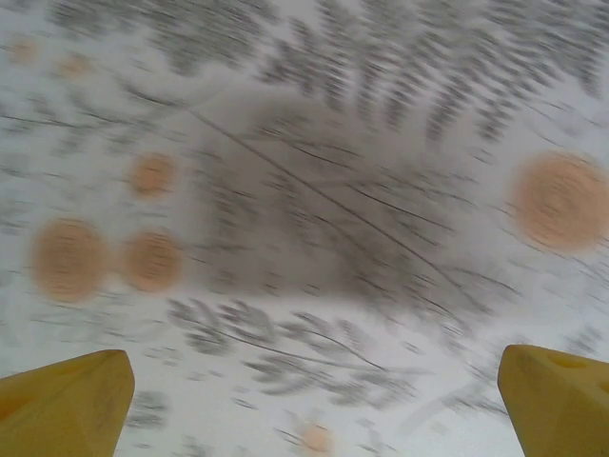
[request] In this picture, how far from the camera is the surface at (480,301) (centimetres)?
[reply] Its depth is about 15.0cm.
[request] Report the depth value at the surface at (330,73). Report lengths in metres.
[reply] The depth is 0.163m.
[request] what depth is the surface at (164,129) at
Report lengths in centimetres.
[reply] Somewhere near 17.0cm.
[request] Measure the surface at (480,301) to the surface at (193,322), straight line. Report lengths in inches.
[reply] About 4.8in apart.
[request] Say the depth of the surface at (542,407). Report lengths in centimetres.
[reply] Approximately 7.7cm.
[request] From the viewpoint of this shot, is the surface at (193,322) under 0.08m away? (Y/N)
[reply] N
